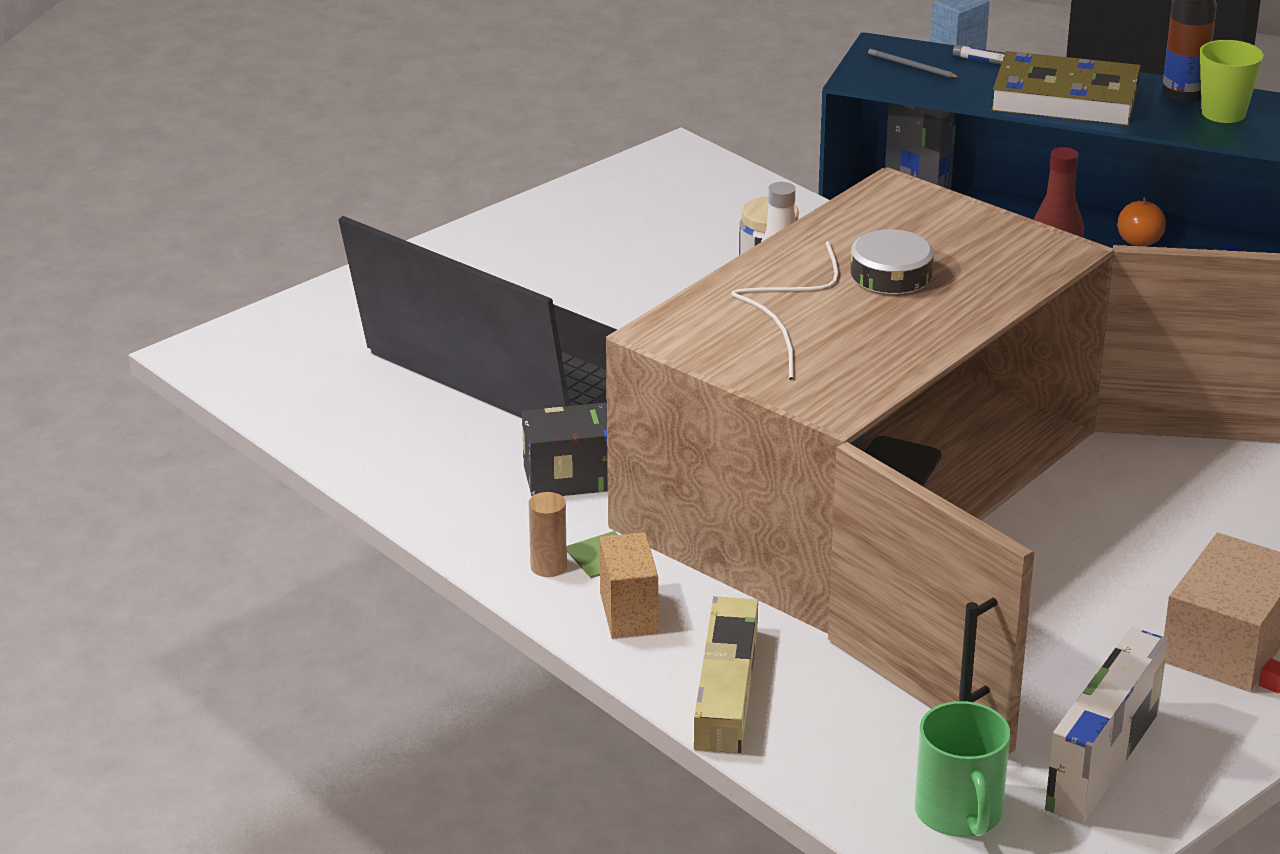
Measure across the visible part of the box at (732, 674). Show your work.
Real span ≈ 4.7 cm
Edges: (701, 671), (750, 677)
Span in pixels = sqrt((750 - 701)^2 + (677 - 671)^2) = 49 px
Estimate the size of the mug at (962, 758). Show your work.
Real span ≈ 12.0 cm
Edges: (957, 836), (966, 702)
Span in pixels = sqrt((966 - 957)^2 + (836 - 702)^2) = 134 px
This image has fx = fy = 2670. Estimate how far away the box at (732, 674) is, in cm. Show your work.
Distance from the camera = focal length * real span / span in pixels = 2670 * 4.7 / 49 = 256.1 cm
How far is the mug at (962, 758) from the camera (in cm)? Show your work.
Distance from the camera = focal length * real span / span in pixels = 2670 * 12.0 / 134 = 239.1 cm
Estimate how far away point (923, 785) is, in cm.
239.0
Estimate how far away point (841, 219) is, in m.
2.884
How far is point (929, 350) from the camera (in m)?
2.655
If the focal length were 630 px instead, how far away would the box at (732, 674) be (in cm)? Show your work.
Distance from the camera = focal length * real span / span in pixels = 630 * 4.7 / 49 = 60.4 cm
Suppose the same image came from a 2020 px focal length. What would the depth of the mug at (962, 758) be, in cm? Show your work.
Distance from the camera = focal length * real span / span in pixels = 2020 * 12.0 / 134 = 180.9 cm
